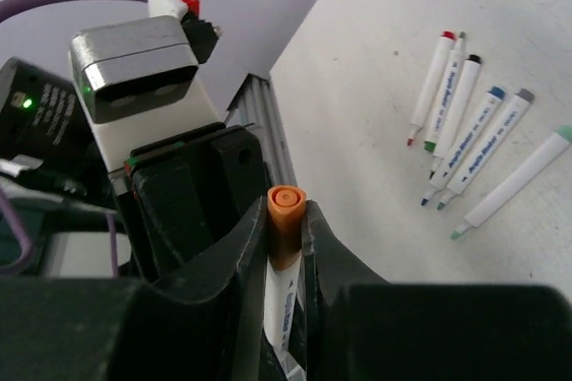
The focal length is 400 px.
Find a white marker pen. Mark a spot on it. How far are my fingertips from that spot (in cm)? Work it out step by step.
Where the fingertips would meet: at (288, 207), depth ~ 14.9 cm
White marker pen: at (445, 43), depth ~ 36.7 cm
Forward = object depth - fingertip depth = 36.7 - 14.9 = 21.8 cm
Right of the fingertips ~ 13.7 cm
Down from the fingertips ~ -12.8 cm
Total distance = sqrt(forward**2 + right**2 + down**2) = sqrt(21.8**2 + 13.7**2 + (-12.8)**2) = 28.8 cm
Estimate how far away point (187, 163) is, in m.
0.188
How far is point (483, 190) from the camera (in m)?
0.305
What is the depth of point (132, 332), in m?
0.037
